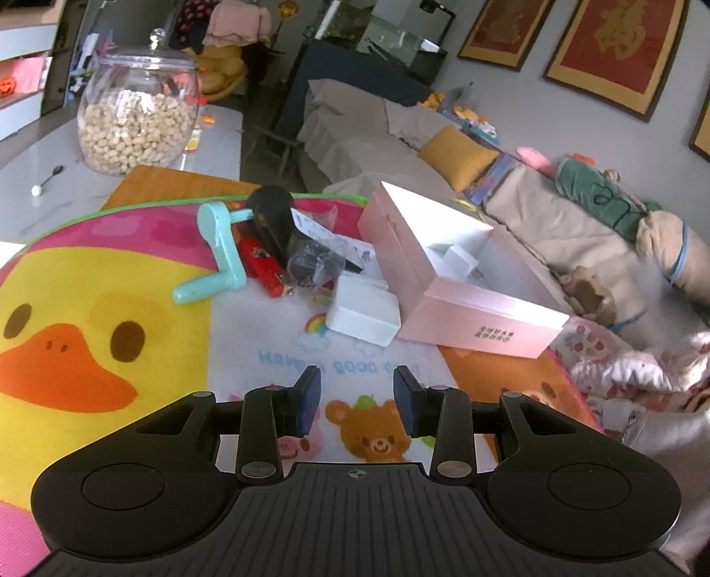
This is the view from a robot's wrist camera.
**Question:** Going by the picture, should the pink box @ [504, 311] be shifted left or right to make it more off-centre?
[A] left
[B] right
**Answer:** B

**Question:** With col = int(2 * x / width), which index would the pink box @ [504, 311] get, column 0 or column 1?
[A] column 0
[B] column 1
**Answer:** B

